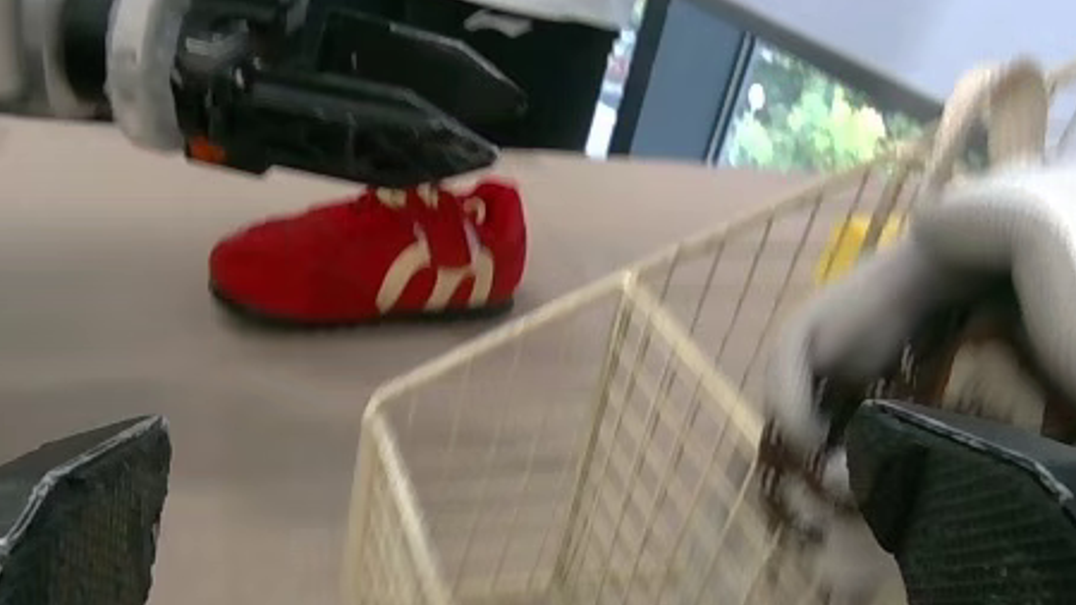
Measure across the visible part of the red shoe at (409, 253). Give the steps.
Actual size ≈ 14.8 cm
Edges: (212, 266), (525, 246)
Size in the image = sqrt((525 - 212)^2 + (266 - 246)^2) = 314 px
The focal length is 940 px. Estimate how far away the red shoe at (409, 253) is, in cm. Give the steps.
Distance = focal length * actual size / size in the image = 940 * 14.8 / 314 = 44.3 cm
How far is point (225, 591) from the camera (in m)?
0.304
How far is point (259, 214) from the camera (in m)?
0.540
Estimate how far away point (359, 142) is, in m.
0.291
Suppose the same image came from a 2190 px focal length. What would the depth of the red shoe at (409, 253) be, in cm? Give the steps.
Distance = focal length * actual size / size in the image = 2190 * 14.8 / 314 = 103.2 cm
